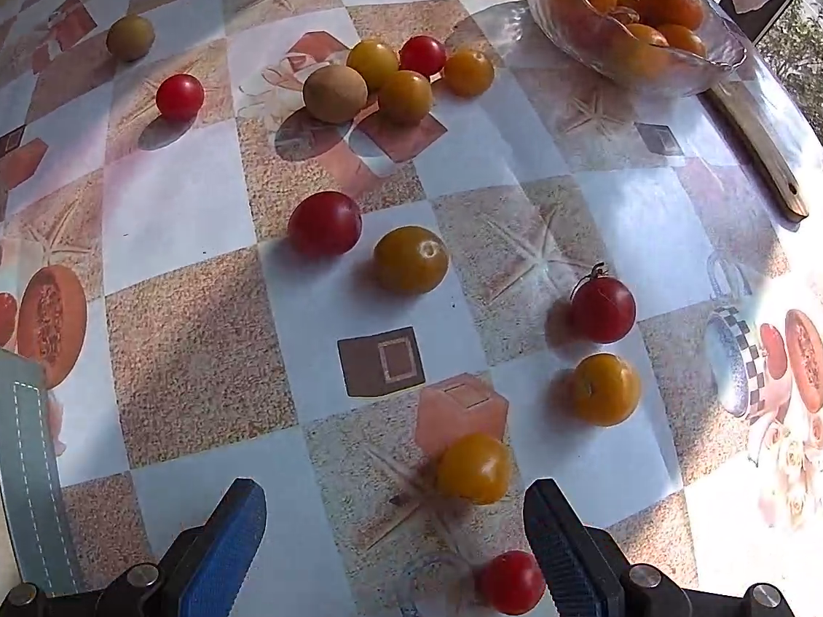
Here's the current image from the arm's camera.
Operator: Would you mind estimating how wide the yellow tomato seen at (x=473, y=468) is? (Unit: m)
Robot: 0.023 meters
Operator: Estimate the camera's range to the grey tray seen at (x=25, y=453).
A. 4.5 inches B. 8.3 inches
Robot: A
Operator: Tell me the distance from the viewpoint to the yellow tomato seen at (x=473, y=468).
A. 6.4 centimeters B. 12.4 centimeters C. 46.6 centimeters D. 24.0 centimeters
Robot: B
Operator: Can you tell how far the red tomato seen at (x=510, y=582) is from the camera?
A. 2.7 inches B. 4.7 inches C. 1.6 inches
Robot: B
